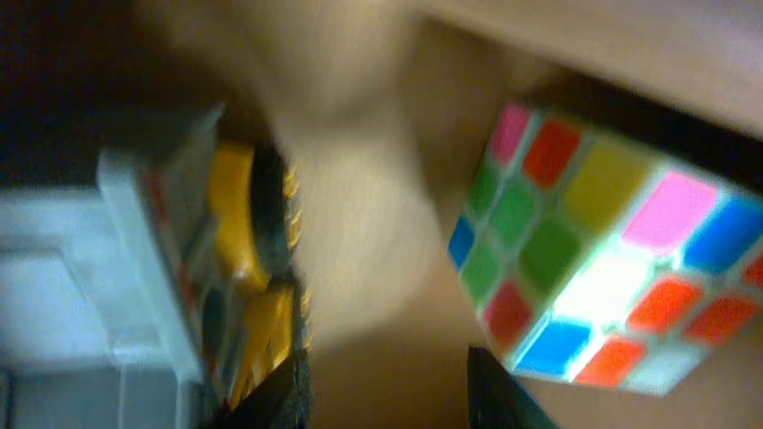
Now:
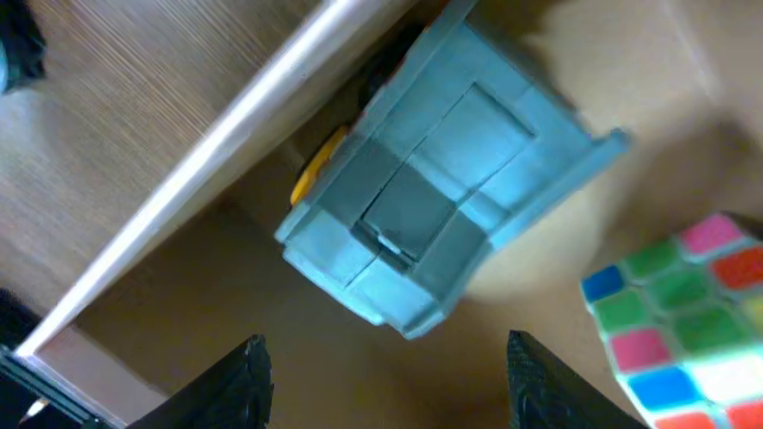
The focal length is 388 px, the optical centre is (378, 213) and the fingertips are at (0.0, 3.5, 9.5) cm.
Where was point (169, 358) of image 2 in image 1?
out of view
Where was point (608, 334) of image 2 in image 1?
[481, 307]
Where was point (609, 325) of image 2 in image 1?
[479, 295]
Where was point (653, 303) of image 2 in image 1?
[499, 246]
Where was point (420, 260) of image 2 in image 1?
out of view
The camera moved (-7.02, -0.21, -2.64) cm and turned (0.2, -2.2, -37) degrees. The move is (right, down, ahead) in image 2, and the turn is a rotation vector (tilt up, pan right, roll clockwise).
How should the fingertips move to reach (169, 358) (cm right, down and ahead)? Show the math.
In image 1: out of view, so can't triangulate
Depth by eye: about 13.4 cm
Right of the camera = (x - centre x) * depth / focal length = (169 - 378) * 13.4 / 388 = -7.2 cm
Down from the camera = (y - centre y) * depth / focal length = (358 - 213) * 13.4 / 388 = 5.0 cm
From the fingertips = (right, down, depth) - fingertips = (-7.2, 5.0, 13.4) - (0.0, 3.5, 9.5) = (-7.2, 1.5, 3.9) cm
Would the fingertips close on that exact spot? no
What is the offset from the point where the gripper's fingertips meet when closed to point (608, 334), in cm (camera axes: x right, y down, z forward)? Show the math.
In image 1: (481, 307)
Lens distortion: small
Corrected for the turn = (481, 307) rotated by (-0.2, 2.2, 37) degrees = (417, 357)
Parallax in x = 417 - 608 = -191 px
Pixels from centre = 417 - 378 = 39 px
Depth = (focal length * move right - pixels from centre * move ahead) / parallax = (388 * (-7.02) - 39 * (-2.64)) / (-191) = (-2723.76 - (-102.96)) / (-191) = -2620.8 / (-191) = 13.7 cm
Right of the camera = (x - centre x) * depth / focal length = (608 - 378) * 13.7 / 388 = 8.1 cm
Down from the camera = (y - centre y) * depth / focal length = (334 - 213) * 13.7 / 388 = 4.3 cm
From the fingertips = (right, down, depth) - fingertips = (8.1, 4.3, 13.7) - (0.0, 3.5, 9.5) = (8.1, 0.8, 4.2) cm
Would the fingertips close on that exact spot? no
